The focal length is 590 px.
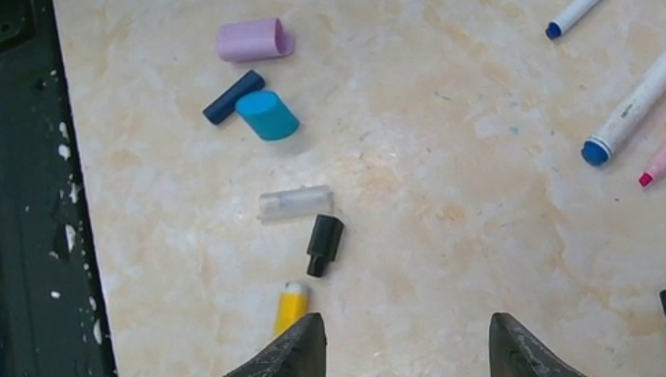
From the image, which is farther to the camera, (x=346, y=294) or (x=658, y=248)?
(x=346, y=294)

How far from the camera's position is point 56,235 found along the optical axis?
15.43 inches

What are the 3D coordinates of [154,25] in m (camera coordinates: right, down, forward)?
(-0.118, -0.109, 0.434)

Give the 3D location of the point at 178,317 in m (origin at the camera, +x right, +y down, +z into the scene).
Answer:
(-0.086, 0.074, 0.347)

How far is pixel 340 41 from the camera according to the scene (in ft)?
1.254

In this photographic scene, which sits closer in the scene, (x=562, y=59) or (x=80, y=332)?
(x=562, y=59)

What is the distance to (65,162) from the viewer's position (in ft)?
1.348

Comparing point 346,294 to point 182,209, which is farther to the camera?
point 182,209

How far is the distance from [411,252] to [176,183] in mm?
155

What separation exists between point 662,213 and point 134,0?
1.220 feet

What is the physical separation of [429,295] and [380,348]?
0.125ft

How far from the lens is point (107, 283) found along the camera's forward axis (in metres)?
0.370

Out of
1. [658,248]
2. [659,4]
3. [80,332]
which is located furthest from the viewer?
[80,332]

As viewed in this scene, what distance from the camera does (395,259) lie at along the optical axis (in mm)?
319

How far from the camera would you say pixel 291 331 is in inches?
4.95

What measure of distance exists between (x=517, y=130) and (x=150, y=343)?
0.239 metres

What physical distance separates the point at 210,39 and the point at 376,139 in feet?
0.460

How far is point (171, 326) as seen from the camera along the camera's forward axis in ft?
1.135

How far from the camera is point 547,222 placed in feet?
0.984

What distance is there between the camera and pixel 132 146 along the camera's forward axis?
40.2 cm

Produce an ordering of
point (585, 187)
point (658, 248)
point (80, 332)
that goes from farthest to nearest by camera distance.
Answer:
1. point (80, 332)
2. point (585, 187)
3. point (658, 248)

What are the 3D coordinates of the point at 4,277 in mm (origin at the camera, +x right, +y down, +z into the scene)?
(-198, 56, 391)

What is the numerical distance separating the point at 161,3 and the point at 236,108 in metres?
0.110
